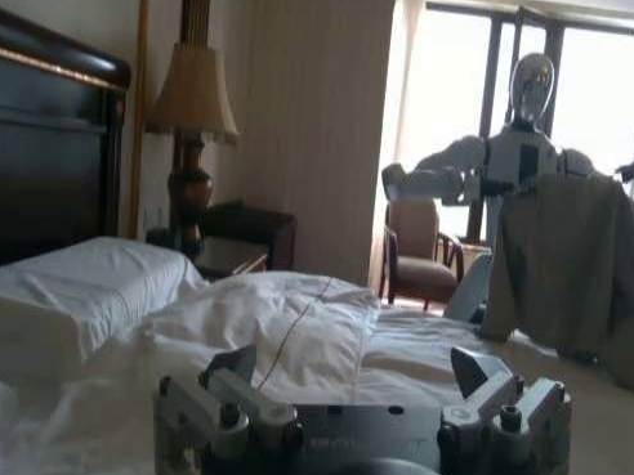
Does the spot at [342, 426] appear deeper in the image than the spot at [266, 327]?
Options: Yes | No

No

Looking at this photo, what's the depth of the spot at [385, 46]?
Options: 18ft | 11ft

11ft

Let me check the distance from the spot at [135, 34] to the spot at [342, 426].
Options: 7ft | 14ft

7ft

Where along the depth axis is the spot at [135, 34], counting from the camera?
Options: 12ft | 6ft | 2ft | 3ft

6ft

